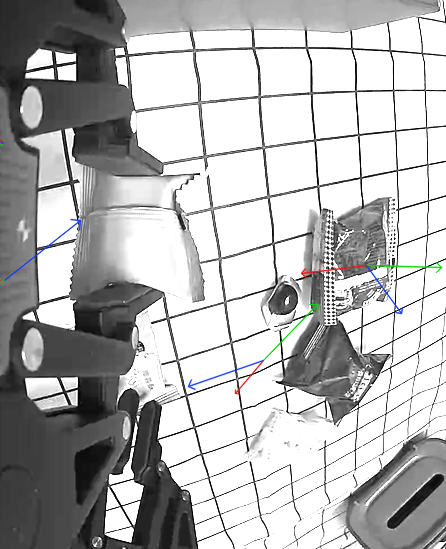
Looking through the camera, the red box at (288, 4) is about 194 mm away.
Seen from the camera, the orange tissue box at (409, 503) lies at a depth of 458 mm.
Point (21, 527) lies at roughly 54 mm from the camera.
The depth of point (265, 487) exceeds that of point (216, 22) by 201 mm.
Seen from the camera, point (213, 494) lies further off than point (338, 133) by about 83 mm.
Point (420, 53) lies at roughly 324 mm from the camera.
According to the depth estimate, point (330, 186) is 331 mm from the camera.
